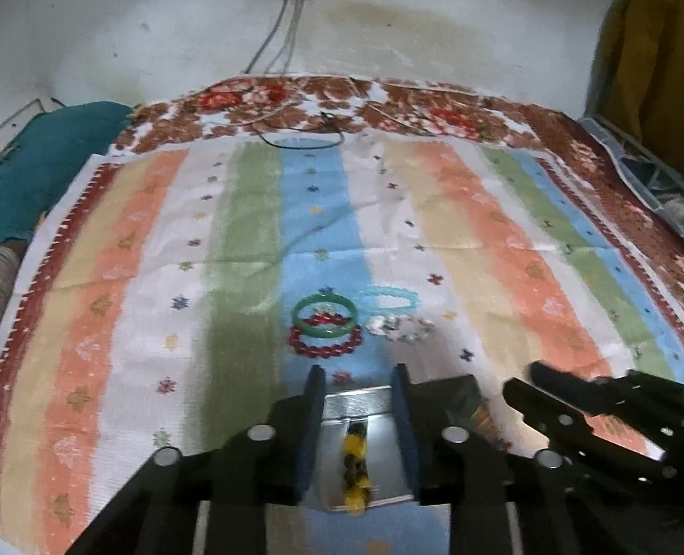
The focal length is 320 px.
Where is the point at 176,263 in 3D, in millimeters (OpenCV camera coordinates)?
(-228, -22, 394)

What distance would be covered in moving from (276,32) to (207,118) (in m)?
0.333

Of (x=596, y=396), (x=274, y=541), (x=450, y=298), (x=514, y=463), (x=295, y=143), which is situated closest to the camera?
(x=514, y=463)

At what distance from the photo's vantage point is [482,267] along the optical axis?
1.397 ft

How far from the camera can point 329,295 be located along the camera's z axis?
0.378 metres

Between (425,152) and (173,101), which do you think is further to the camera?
(173,101)

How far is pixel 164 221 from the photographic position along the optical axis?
17.98 inches

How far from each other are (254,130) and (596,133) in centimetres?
123.7

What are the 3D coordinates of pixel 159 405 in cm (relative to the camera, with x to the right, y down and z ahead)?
(-18.6, 12.4, 25.9)

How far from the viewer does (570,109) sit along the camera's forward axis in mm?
919

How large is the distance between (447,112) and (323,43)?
426mm

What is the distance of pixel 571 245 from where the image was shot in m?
0.499

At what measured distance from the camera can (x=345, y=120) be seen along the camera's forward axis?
2.444ft

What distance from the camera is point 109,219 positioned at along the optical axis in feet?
1.506

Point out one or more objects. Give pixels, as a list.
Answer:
- green bangle [325,314]
- light blue bead bracelet [387,300]
- teal pillow [18,175]
- red bead bracelet [324,343]
- floral bedspread [635,206]
- shiny metal box [388,460]

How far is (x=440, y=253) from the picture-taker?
43.6 cm

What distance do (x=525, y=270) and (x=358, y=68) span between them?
791mm

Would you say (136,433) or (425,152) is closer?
(136,433)
